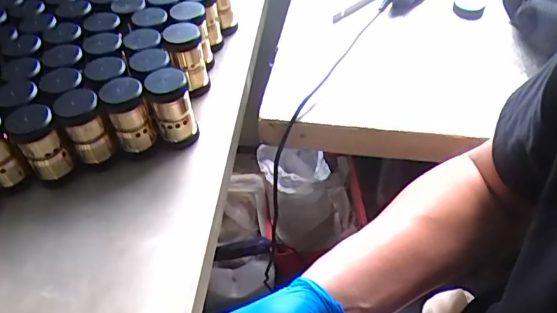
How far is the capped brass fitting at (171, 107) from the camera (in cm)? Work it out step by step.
Opposite edges: (162, 68), (182, 147)
True span ≈ 8.9 cm
Span in pixels = √((182 − 162)² + (147 − 68)²) = 81 px
Focal length ≈ 470 px
Depth = focal length × true span ÷ span in pixels = 470 × 8.9 ÷ 81 = 51.6 cm
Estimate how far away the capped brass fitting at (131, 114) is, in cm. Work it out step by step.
Opposite edges: (114, 78), (145, 150)
True span ≈ 8.4 cm
Span in pixels = √((145 − 114)² + (150 − 78)²) = 78 px
Depth = focal length × true span ÷ span in pixels = 470 × 8.4 ÷ 78 = 50.6 cm
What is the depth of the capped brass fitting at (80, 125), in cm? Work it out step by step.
Opposite edges: (68, 91), (104, 161)
True span ≈ 8.3 cm
Span in pixels = √((104 − 68)² + (161 − 91)²) = 79 px
Depth = focal length × true span ÷ span in pixels = 470 × 8.3 ÷ 79 = 49.4 cm
